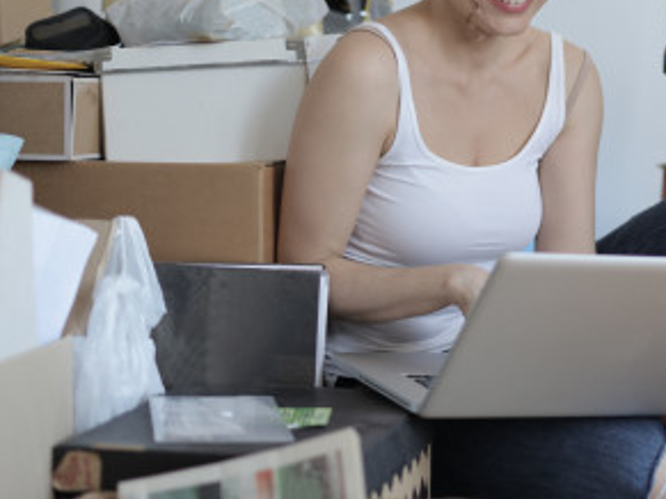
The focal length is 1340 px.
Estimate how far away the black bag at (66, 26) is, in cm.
148.7
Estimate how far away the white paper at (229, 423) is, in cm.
102.1
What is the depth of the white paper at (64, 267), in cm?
101.2
